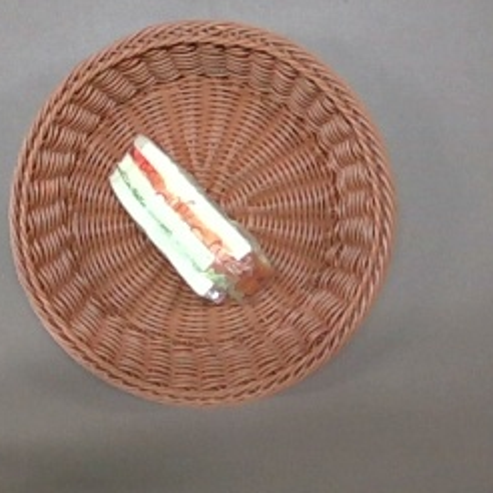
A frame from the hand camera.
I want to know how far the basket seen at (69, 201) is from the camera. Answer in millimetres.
633 millimetres
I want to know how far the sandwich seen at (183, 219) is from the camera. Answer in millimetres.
566 millimetres
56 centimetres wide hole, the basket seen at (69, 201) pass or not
yes
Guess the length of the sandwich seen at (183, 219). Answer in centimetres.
14.3 centimetres
